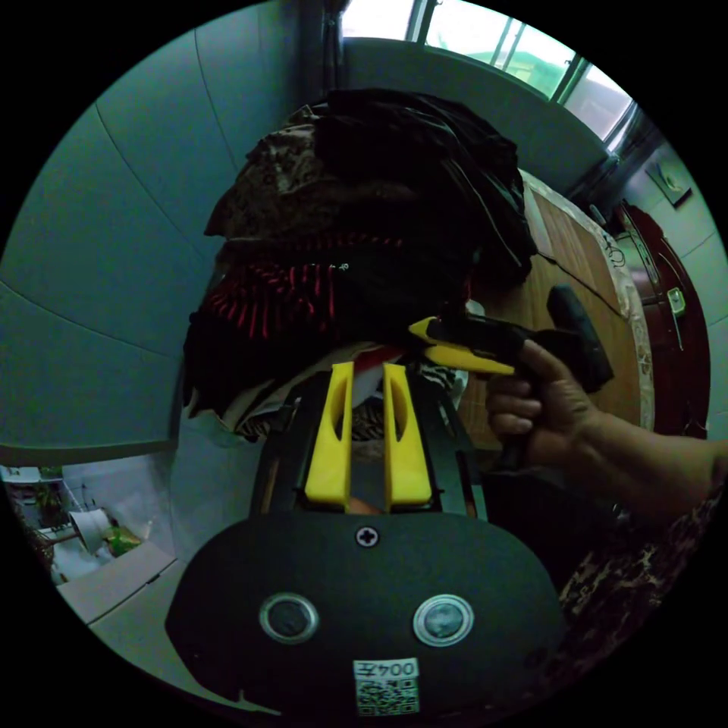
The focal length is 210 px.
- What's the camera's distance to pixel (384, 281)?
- Approximately 37.7 cm.
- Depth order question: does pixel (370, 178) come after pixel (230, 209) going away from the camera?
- No.
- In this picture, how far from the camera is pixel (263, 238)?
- Approximately 47.5 cm.
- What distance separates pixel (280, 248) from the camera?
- Approximately 46.7 cm.
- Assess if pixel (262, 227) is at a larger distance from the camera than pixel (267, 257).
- Yes.
